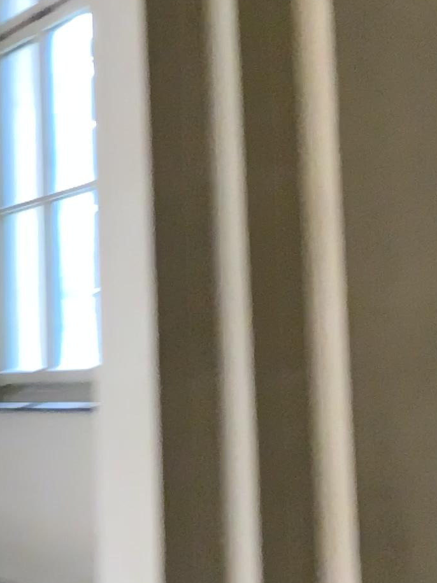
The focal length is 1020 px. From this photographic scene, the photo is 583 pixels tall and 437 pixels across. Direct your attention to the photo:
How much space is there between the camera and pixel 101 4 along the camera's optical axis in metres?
2.68

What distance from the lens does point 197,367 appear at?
256cm

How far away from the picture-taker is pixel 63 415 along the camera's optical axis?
4780mm

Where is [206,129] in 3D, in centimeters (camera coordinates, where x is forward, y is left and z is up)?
(259, 3, 41)

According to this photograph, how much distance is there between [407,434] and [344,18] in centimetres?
100

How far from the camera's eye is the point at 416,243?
2.42 m

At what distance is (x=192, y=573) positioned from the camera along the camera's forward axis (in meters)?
2.55

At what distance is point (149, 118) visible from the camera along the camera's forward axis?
2.61 meters

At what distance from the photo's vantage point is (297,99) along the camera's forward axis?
2546 millimetres

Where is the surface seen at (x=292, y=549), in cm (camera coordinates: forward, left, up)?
(246, -18, -62)

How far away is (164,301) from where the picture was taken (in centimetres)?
257

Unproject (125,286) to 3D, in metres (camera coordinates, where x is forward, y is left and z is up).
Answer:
(2.60, 0.23, 0.01)

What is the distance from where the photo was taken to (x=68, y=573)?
4.68 metres
